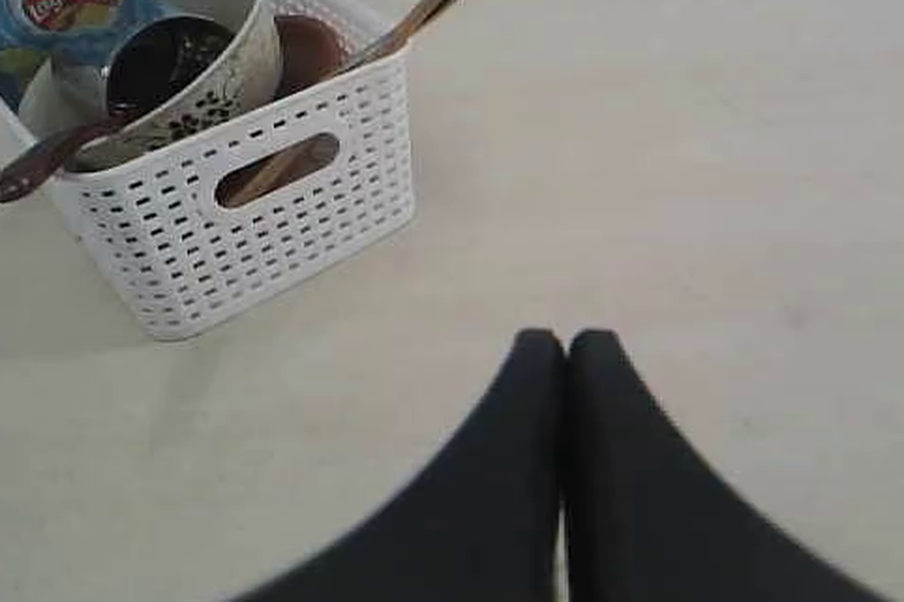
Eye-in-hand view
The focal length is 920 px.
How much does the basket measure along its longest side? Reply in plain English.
Estimated 132 millimetres.
